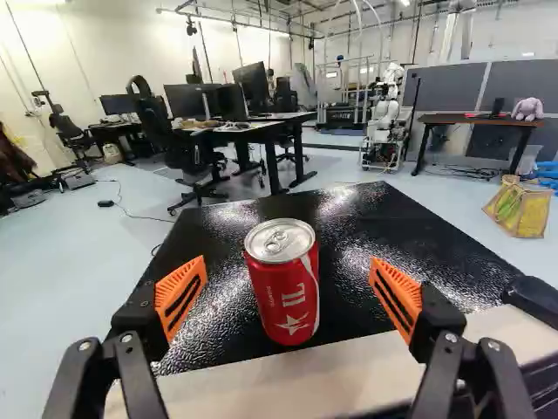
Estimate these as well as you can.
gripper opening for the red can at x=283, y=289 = 5cm
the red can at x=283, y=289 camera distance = 15cm
